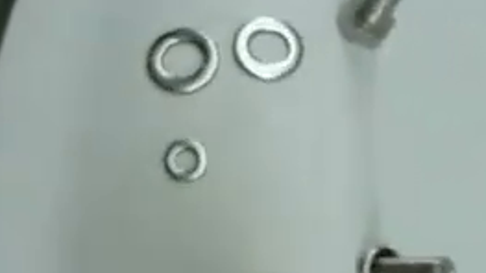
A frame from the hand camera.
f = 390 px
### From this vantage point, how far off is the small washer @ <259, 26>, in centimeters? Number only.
20.3

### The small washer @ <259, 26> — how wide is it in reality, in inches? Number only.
1.4

